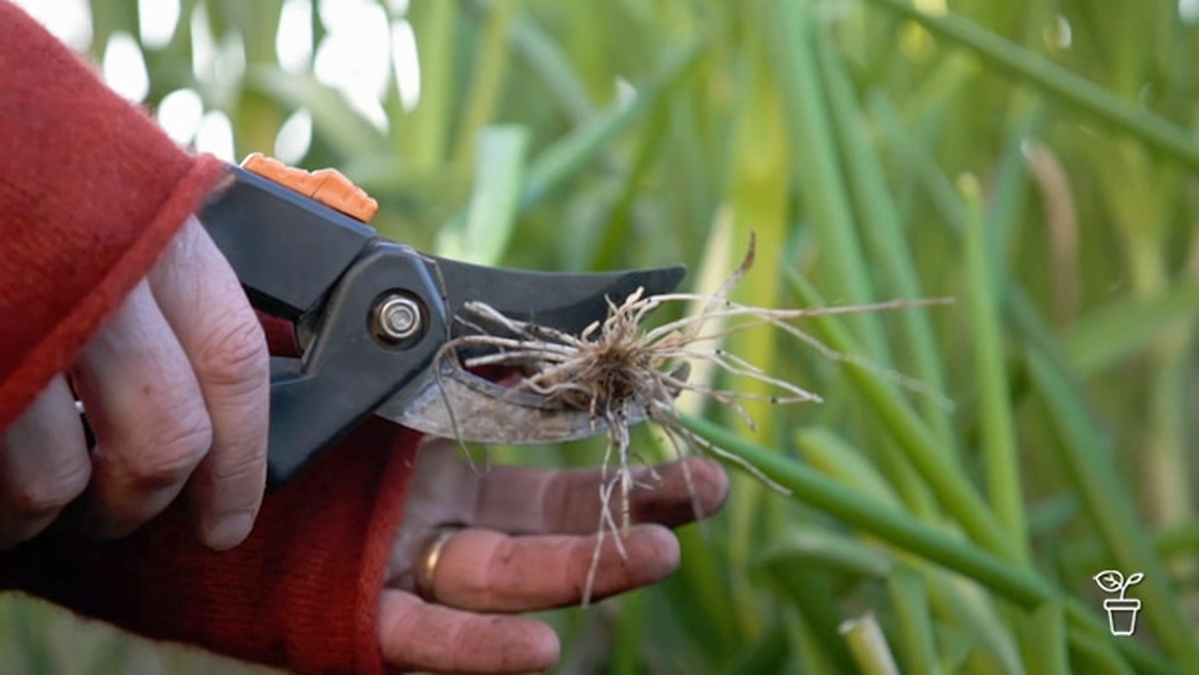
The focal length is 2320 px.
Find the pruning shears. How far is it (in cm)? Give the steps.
Location: (386, 316)
Edges: (201, 220), (602, 422)
Size in pixels = √((602 − 201)² + (422 − 220)²) = 449 px
Actual size ≈ 11.1 cm
Distance = focal length × actual size ÷ size in pixels = 2320 × 11.1 ÷ 449 = 57.4 cm
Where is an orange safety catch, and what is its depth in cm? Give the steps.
Location: (317, 185)
Edges: (245, 158), (377, 209)
Size in pixels = √((377 − 245)² + (209 − 158)²) = 142 px
Actual size ≈ 3.5 cm
Distance = focal length × actual size ÷ size in pixels = 2320 × 3.5 ÷ 142 = 57.2 cm
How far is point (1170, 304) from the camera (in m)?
0.86
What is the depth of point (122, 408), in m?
0.51
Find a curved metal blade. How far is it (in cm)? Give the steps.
Location: (492, 410)
Edges: (375, 410), (677, 393)
Size in pixels = √((677 − 375)² + (410 − 393)²) = 302 px
Actual size ≈ 7.8 cm
Distance = focal length × actual size ÷ size in pixels = 2320 × 7.8 ÷ 302 = 59.9 cm
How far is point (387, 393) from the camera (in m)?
0.58
